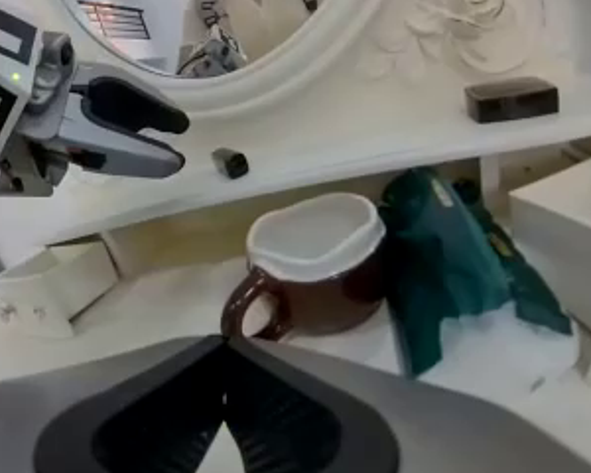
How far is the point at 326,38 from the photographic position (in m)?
0.252

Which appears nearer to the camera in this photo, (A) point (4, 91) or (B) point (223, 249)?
(A) point (4, 91)

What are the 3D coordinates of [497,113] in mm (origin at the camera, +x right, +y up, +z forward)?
(152, 83, 194)

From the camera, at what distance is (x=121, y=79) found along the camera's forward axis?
20.0 centimetres

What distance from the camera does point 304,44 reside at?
0.257 m

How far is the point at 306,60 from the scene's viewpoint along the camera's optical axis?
266mm

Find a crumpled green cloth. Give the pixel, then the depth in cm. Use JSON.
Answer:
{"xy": [459, 247], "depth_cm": 13.1}

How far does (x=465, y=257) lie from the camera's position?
126 millimetres

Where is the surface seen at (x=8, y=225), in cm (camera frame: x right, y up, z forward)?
(-69.7, 0.2, 52.5)

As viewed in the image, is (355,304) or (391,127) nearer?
(355,304)

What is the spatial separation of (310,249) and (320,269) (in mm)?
76

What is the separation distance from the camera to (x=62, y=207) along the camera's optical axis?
432 mm

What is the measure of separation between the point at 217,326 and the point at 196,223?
7.60 inches

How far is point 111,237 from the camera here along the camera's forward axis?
320 millimetres

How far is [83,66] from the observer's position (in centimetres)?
18.0

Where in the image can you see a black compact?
[515,101]

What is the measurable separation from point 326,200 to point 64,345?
29.6 centimetres

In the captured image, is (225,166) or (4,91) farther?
(225,166)

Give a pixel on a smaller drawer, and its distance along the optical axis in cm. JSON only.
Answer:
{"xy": [56, 280], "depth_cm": 25.0}

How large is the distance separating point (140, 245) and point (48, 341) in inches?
6.55
